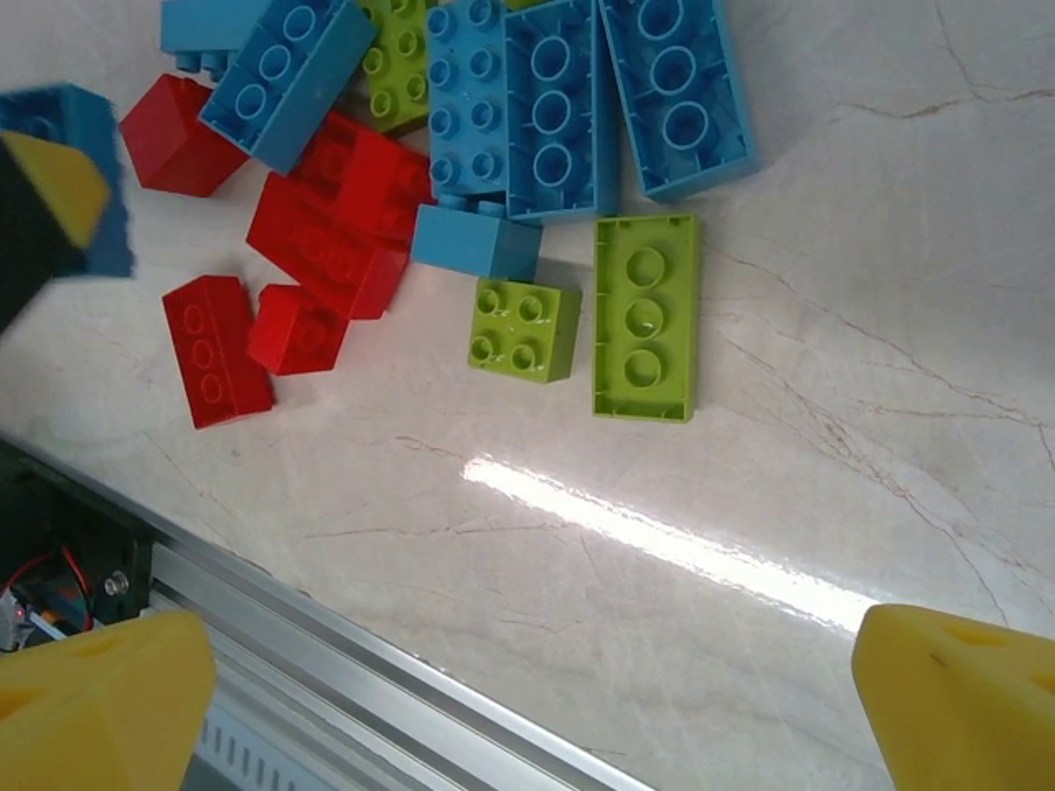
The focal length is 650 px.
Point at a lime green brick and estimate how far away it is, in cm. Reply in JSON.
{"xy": [398, 58], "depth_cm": 23.7}
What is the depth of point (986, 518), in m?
0.178
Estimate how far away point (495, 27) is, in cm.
20.8
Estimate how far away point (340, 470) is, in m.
0.287
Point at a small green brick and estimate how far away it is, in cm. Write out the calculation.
Location: (525, 325)
Endpoints: (472, 324), (575, 338)
Span in pixels = √((575 - 472)² + (338 - 324)²) = 104 px
Real span ≈ 3.6 cm
Distance = focal length × real span / span in pixels = 650 × 3.6 / 104 = 22.5 cm
